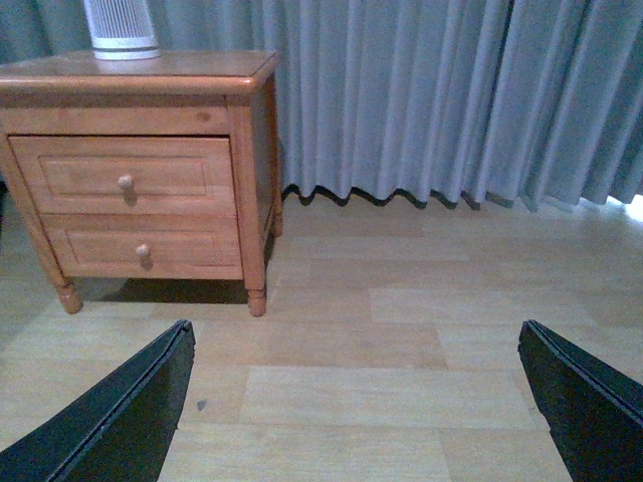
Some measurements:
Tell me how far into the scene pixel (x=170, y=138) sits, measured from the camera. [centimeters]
66.9 cm

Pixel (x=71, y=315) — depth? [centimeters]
87.7 cm

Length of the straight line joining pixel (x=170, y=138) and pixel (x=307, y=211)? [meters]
0.693 m

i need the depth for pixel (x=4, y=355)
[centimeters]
78.1 cm

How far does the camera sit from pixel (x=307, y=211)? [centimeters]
132.6 cm

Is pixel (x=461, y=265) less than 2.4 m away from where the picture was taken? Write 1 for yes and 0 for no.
1

